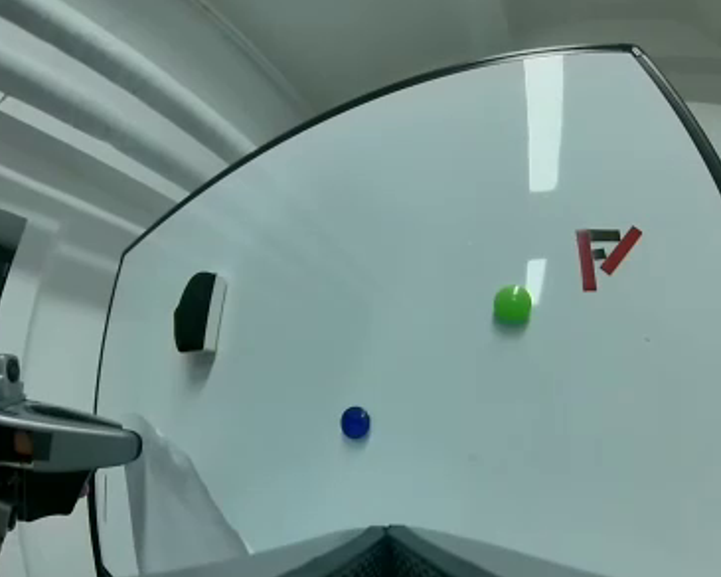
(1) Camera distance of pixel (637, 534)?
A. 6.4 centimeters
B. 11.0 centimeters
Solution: B
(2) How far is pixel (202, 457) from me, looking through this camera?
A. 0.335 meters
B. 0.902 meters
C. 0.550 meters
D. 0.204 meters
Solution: A
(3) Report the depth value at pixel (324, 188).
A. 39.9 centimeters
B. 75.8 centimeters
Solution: A
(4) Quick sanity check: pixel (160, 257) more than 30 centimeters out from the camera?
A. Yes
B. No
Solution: A
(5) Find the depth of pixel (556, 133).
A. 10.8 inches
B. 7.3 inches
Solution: A
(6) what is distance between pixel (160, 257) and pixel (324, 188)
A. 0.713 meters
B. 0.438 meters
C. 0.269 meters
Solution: B
